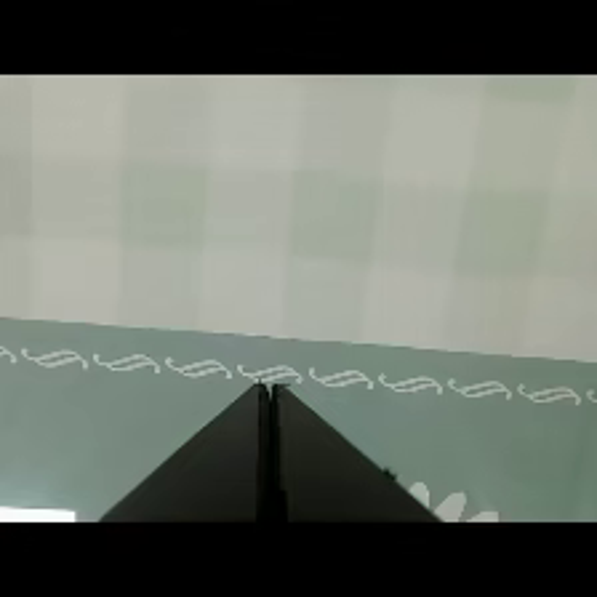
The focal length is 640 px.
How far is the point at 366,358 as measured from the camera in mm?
317

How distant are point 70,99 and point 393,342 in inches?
7.39

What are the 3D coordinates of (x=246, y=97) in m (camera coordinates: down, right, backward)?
(-0.094, -0.014, -0.285)

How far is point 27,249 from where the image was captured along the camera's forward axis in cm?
30.3

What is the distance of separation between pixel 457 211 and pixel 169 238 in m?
0.14

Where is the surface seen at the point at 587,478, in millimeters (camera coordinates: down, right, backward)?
(89, 161, -334)

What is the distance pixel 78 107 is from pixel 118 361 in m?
0.12

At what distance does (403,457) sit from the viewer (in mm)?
330

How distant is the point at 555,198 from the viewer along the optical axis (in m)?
0.30

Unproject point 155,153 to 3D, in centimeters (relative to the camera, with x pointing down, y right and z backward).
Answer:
(-7.1, -5.6, -29.2)

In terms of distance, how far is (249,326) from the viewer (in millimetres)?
313

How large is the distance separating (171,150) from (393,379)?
0.504ft

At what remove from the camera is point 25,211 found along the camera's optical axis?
0.981ft

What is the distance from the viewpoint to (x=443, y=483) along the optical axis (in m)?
0.33

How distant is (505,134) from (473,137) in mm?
14

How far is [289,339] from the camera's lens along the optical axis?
315 millimetres

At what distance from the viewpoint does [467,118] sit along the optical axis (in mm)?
288

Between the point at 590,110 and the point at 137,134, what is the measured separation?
0.20 meters
